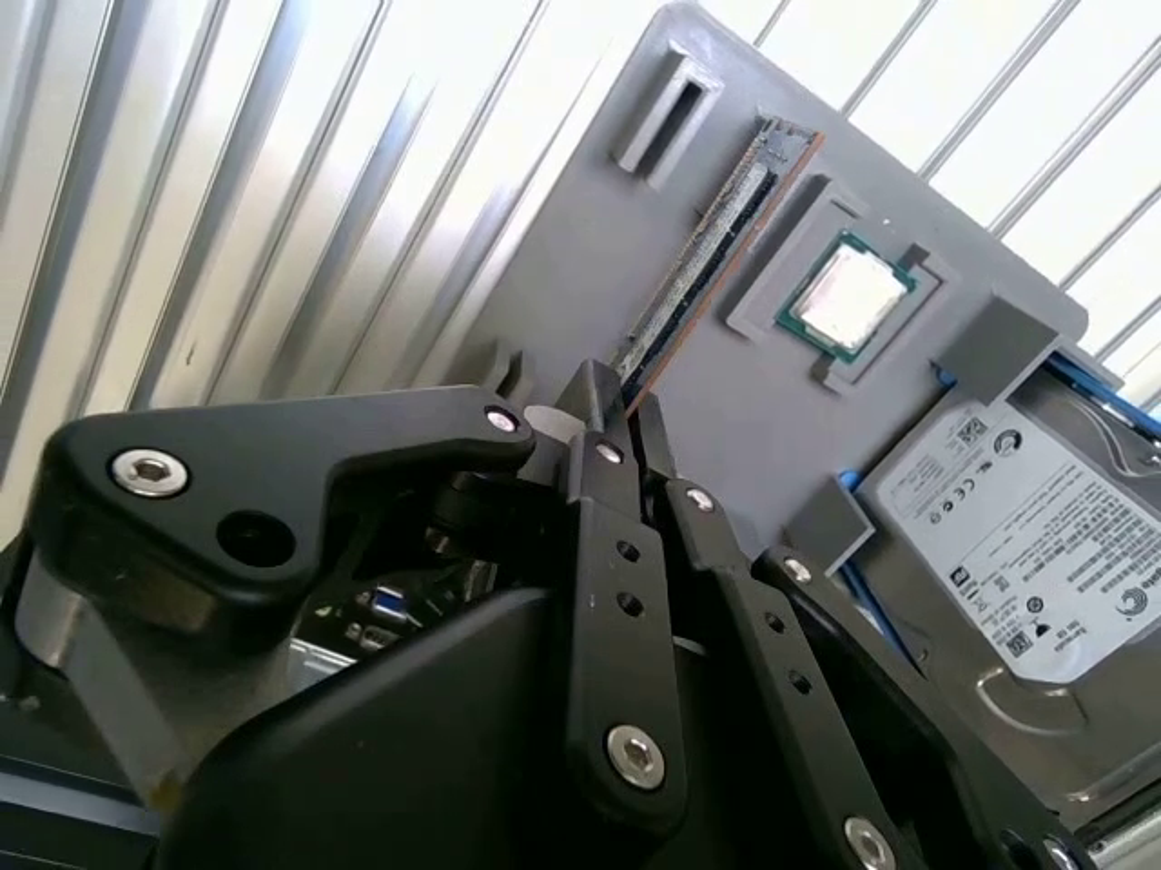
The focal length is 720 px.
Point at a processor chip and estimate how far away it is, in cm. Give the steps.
Location: (848, 294)
Endpoints: (815, 343), (879, 255)
Span in the image = sqrt((879 - 815)**2 + (343 - 255)**2) = 109 px
Actual span ~ 3.6 cm
Distance from the camera = focal length * actual span / span in the image = 720 * 3.6 / 109 = 23.8 cm
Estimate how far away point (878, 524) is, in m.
0.282
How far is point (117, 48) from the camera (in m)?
0.215
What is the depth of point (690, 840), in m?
0.065
